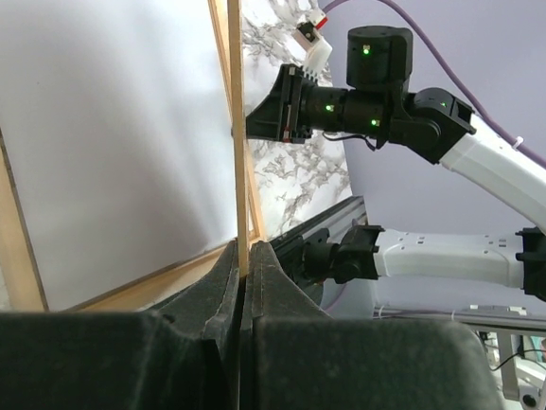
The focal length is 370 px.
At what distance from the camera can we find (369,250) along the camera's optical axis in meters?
0.57

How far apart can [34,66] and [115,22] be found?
0.11 m

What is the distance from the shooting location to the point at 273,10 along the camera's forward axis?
676mm

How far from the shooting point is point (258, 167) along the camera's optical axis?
600 mm

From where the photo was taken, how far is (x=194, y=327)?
6.7cm

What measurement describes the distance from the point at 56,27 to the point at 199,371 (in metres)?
0.41

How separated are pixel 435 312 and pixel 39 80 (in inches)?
34.45

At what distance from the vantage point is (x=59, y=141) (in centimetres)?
34.6

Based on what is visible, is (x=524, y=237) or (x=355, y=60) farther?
(x=524, y=237)

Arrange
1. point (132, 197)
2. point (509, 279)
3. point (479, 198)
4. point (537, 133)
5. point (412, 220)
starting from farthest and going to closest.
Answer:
1. point (412, 220)
2. point (479, 198)
3. point (537, 133)
4. point (509, 279)
5. point (132, 197)

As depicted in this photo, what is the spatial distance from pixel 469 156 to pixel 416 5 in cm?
48.9

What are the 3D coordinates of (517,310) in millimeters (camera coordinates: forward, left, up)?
(791, -521, -224)

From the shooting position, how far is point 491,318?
797 mm

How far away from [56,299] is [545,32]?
847 millimetres

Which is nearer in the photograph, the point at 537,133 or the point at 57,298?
the point at 57,298

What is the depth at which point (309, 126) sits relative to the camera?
491mm

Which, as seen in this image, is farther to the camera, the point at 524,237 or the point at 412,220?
the point at 412,220

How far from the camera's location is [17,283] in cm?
30.8

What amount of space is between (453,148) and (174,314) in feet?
1.38

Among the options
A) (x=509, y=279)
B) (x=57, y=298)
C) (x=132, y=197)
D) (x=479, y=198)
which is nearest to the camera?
(x=57, y=298)

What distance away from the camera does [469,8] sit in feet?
2.32

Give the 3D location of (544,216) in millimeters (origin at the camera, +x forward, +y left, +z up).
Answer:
(425, -311, -13)

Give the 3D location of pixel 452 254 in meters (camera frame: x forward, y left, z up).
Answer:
(0.514, -0.249, -0.068)
